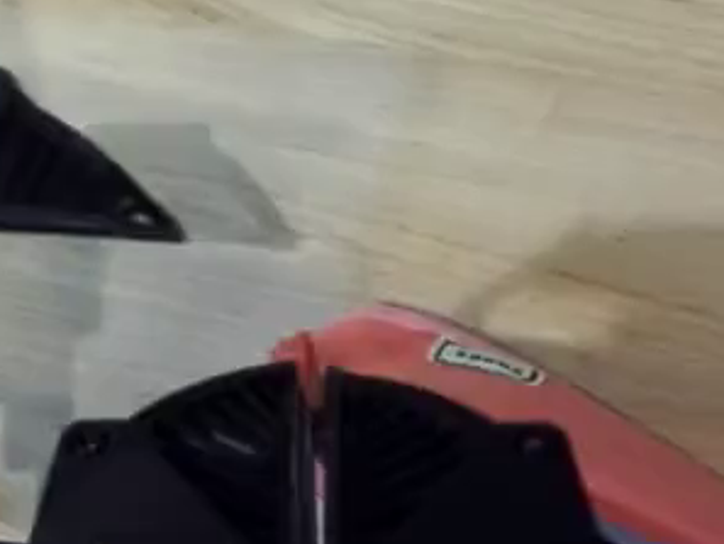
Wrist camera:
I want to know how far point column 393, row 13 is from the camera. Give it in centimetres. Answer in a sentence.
Measured from the camera, point column 393, row 13 is 35.4 centimetres away.
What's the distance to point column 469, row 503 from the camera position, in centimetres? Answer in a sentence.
The depth of point column 469, row 503 is 13.1 centimetres.
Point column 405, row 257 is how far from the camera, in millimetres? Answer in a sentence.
The distance from the camera to point column 405, row 257 is 344 millimetres.
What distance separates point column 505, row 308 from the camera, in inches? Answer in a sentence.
Relative to the camera, point column 505, row 308 sits at a depth of 13.2 inches.
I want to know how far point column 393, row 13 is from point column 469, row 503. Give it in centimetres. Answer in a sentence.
Going straight from point column 393, row 13 to point column 469, row 503 covers 26.1 centimetres.
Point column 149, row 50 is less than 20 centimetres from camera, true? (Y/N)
N.
